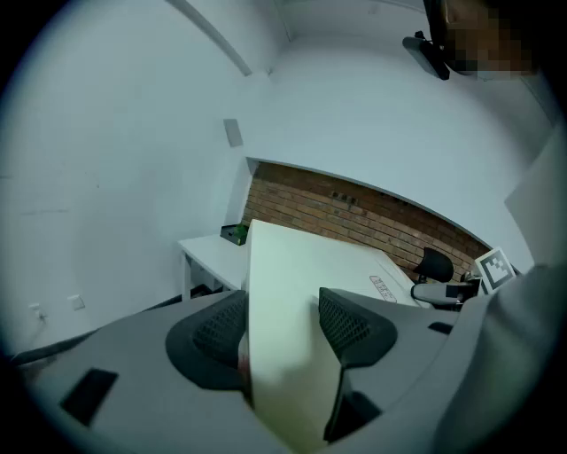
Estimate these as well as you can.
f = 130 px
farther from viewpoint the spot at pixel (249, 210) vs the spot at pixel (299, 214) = The spot at pixel (249, 210).
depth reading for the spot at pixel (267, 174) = 116 cm.
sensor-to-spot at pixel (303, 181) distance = 105 cm.
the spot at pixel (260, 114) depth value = 95 cm.
